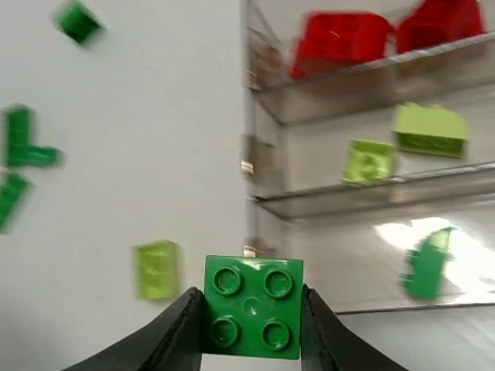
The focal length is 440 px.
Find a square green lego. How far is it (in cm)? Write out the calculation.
Location: (252, 313)
Opposite edges: (249, 355), (254, 259)
Apparent size = sqrt((254 - 249)^2 + (355 - 259)^2) = 96 px
Real size ≈ 3.0 cm
Depth = focal length * real size / apparent size = 440 * 3.0 / 96 = 13.8 cm
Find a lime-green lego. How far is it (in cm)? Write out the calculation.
Location: (425, 129)
Opposite edges: (395, 125), (469, 135)
Apparent size = sqrt((469 - 395)^2 + (135 - 125)^2) = 75 px
Real size ≈ 4.7 cm
Depth = focal length * real size / apparent size = 440 * 4.7 / 75 = 27.6 cm
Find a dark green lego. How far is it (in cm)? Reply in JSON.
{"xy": [7, 196], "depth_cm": 45.9}
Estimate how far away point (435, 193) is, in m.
0.301
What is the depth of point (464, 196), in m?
0.302
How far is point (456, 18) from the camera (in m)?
0.275
